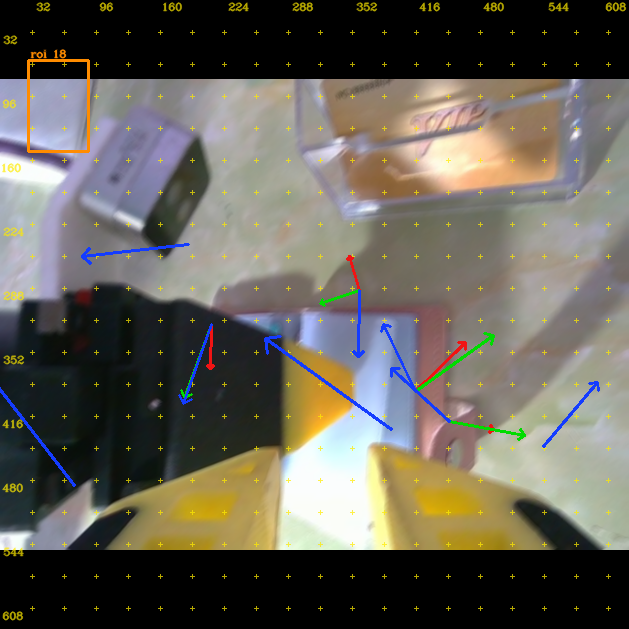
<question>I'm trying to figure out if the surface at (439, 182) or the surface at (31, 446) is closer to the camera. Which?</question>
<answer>Closer: the surface at (31, 446)</answer>
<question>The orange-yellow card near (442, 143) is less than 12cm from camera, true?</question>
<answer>no</answer>
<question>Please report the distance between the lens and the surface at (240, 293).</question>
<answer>It's roughly 24.4cm from the lens.</answer>
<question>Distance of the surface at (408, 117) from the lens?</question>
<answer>It's about 15.5cm away.</answer>
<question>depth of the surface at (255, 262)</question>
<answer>Maybe 23.9cm.</answer>
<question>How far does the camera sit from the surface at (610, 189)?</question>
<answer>About 14.1cm.</answer>
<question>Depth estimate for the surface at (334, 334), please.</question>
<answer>Depth: 19.0cm.</answer>
